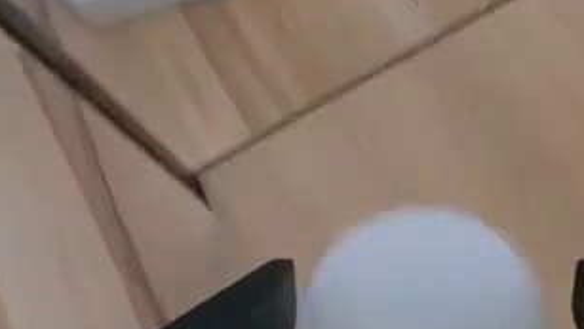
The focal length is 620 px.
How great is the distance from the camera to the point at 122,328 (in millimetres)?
237

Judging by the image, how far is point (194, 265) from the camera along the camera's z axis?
0.239m

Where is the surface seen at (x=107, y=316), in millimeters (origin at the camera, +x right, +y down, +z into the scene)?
(-67, 56, 239)

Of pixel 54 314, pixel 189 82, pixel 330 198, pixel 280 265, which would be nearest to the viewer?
pixel 280 265

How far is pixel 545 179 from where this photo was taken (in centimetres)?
17.7

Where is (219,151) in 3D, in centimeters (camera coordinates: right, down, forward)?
(-2.7, -0.5, 25.2)

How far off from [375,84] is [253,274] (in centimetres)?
11.3

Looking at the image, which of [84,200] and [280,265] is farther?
[84,200]

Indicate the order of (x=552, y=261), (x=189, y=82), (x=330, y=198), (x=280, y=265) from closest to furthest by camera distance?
(x=280, y=265), (x=552, y=261), (x=330, y=198), (x=189, y=82)

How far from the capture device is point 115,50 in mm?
279

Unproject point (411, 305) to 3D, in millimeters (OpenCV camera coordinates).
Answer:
(18, 21, 92)

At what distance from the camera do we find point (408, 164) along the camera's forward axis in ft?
0.617

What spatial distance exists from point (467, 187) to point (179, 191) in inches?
4.62

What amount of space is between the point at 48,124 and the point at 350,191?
0.480 ft

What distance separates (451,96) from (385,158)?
30mm

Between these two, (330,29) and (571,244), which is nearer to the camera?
(571,244)

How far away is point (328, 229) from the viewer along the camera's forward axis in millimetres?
186

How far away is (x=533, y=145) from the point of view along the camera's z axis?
182mm

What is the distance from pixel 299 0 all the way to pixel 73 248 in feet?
0.442

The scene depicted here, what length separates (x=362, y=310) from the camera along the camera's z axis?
0.092 m

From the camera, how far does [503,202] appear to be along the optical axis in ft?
0.584

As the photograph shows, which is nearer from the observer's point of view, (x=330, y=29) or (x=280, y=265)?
(x=280, y=265)

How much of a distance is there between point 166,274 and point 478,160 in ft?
0.408
